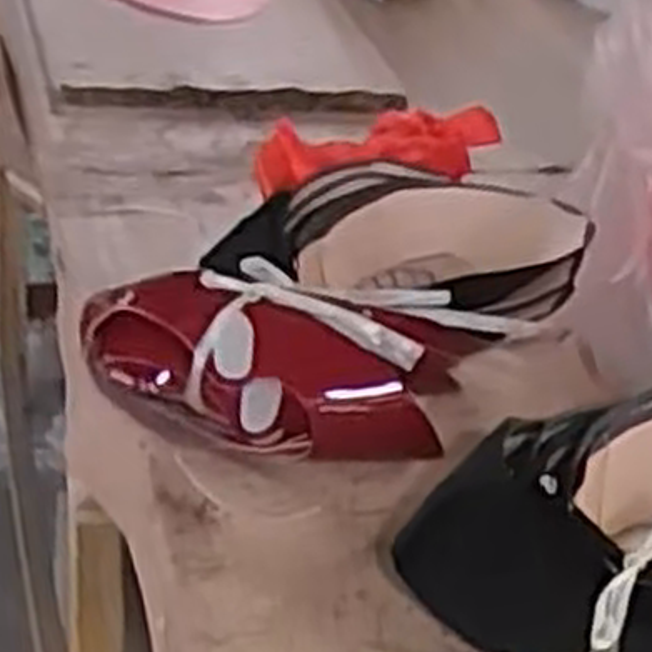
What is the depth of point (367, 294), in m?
0.723
